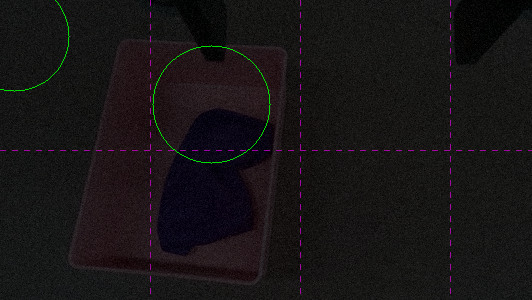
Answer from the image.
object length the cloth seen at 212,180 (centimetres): 21.0
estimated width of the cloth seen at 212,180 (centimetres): 12.8
